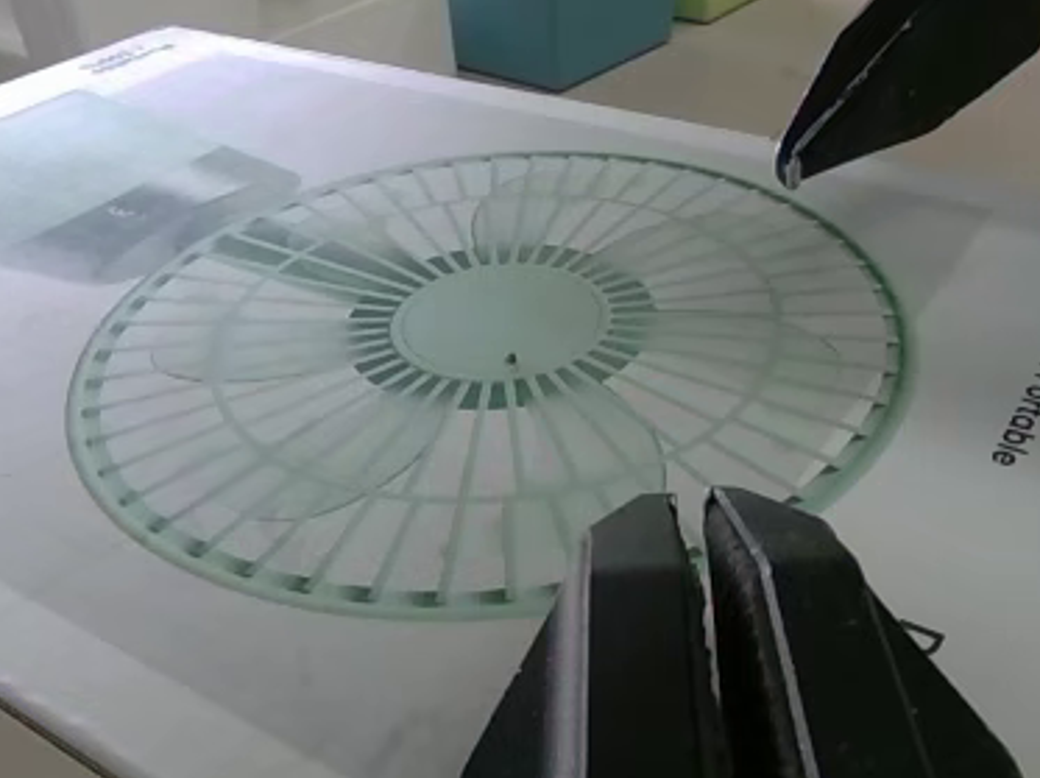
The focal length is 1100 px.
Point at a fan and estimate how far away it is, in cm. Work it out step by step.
Pixel: (372, 405)
Endpoints: (73, 384), (899, 384)
Size in pixels = 899 - 73 = 826 px
Physical size: about 10.4 cm
Depth = focal length * physical size / size in pixels = 1100 * 10.4 / 826 = 13.8 cm
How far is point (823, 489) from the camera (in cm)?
11.9
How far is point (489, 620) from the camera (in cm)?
10.4
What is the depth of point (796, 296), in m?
0.152
